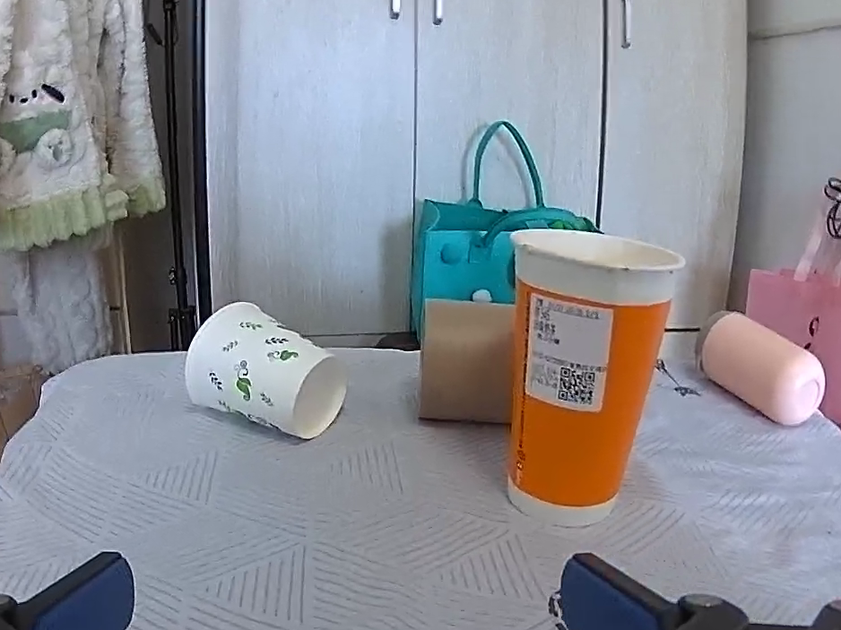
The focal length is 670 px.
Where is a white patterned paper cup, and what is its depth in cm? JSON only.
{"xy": [254, 369], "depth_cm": 39.1}
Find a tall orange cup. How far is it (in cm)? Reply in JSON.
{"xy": [593, 296], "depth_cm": 26.6}
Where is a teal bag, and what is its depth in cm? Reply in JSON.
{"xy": [463, 255], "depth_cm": 94.2}
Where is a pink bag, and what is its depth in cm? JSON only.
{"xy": [822, 312], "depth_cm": 87.3}
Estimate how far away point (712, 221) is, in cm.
117.4
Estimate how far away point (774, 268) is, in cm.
108.9
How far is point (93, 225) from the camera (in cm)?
77.8
